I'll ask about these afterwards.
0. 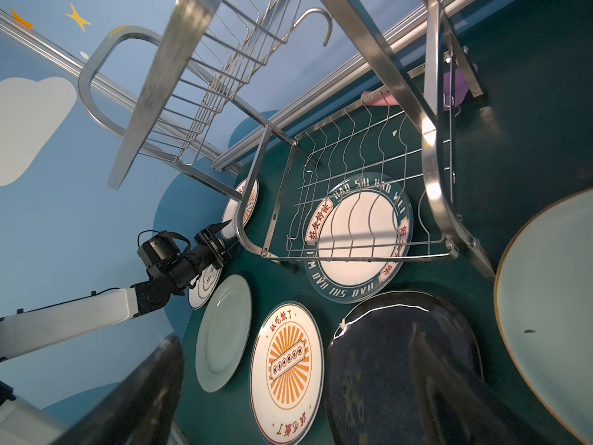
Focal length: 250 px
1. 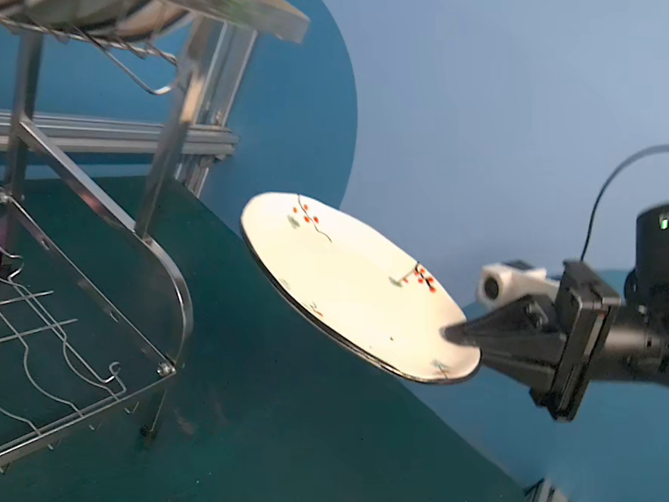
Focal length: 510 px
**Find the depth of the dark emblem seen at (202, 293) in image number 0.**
742 millimetres.

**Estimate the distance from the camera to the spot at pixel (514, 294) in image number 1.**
443 millimetres.

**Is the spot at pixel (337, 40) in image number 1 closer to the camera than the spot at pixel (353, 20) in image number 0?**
No.

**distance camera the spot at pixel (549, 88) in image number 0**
280 millimetres.

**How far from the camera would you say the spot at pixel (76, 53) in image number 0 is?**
630 millimetres.

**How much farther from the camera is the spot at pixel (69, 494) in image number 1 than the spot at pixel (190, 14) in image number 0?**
256 millimetres.

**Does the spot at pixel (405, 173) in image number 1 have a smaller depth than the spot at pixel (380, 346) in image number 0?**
No.

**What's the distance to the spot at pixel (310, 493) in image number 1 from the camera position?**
458 millimetres.

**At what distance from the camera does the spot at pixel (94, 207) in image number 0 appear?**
680 millimetres.

